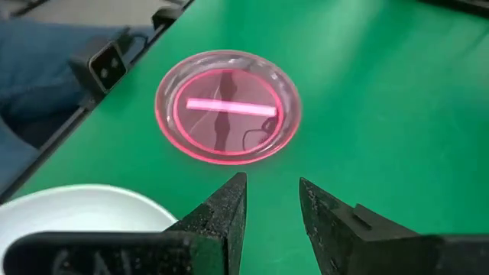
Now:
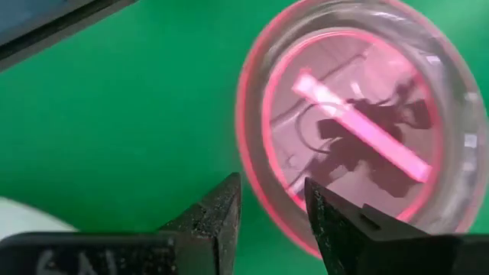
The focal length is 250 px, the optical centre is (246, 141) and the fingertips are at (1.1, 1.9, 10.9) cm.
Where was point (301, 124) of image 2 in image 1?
[207, 122]
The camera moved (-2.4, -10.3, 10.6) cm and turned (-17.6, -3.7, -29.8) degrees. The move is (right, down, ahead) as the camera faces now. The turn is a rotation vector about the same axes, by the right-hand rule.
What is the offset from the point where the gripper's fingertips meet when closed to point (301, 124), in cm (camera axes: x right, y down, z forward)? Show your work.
Match in image 1: (207, 122)
Lens distortion: small
With the camera's turn undone = (207, 122) rotated by (17.6, 3.7, 29.8) degrees = (257, 30)
Disparity in y = 30 - 124 = -94 px
Pixels from centre = 30 - 141 = -111 px
Depth = (focal length * move down - pixels from centre * move ahead) / disparity = (250 * (-10.3) - (-111) * 10.6) / (-94) = (-2575 - (-1176.6)) / (-94) = -1398.4 / (-94) = 14.9 cm
Right of the camera = (x - centre x) * depth / focal length = (301 - 246) * 14.9 / 250 = 3.3 cm
Down from the camera = (y - centre y) * depth / focal length = (124 - 141) * 14.9 / 250 = -1.0 cm
From the fingertips = (right, down, depth) - fingertips = (3.3, -1.0, 14.9) - (1.1, 1.9, 10.9) = (2.2, -2.9, 4.0) cm
If I closed now, would that point be between the fingertips? no
